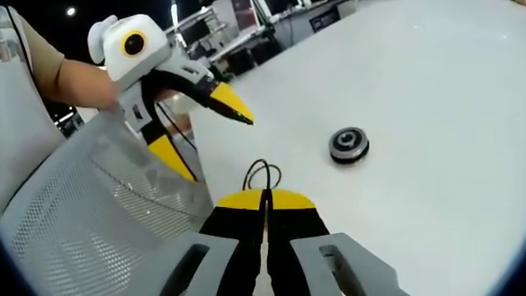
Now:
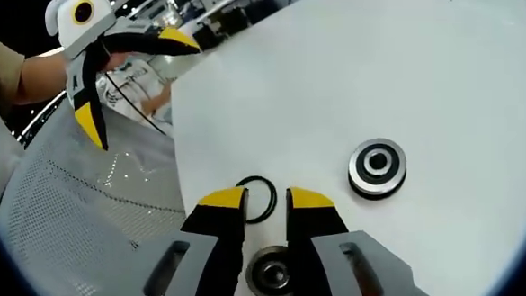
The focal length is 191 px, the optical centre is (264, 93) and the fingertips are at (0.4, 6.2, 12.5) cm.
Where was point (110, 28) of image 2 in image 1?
[163, 62]
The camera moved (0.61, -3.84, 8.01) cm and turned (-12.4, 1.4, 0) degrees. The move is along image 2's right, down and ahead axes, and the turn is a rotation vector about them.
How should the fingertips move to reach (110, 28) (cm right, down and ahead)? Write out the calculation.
Same point in image 1: (163, 62)
Lens distortion: too large to triangulate
Estimated depth ≈ 16.3 cm
Right of the camera ≈ -18.5 cm
Down from the camera ≈ -7.8 cm
From the fingertips = (right, down, depth) − fingertips = (-18.5, -7.8, 16.3) − (0.4, 6.2, 12.5) = (-18.9, -14.0, 3.8) cm
Between the fingers? no
